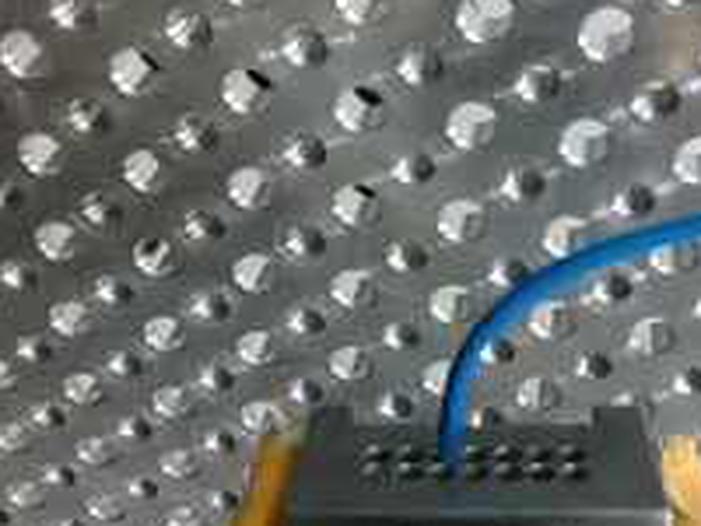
1. How much depth separates the point at (418,489) from the point at (310,187)?
A) 231 millimetres B) 143 millimetres C) 88 millimetres
C
2. Can you tell me which is farther away, the dark block located at (481,489) or the point at (359,57)?
A) the dark block located at (481,489) B) the point at (359,57)
B
3. How far is the point at (545,71) from where the picture was taken?
A) 294 millimetres B) 178 millimetres C) 107 millimetres
B
4. So how far away from us is the point at (439,170) in this picture?
A) 192 millimetres B) 362 millimetres
A
5. Depth-wise, which is further back, the point at (177,489) or the point at (695,166)?
A) the point at (695,166) B) the point at (177,489)
B
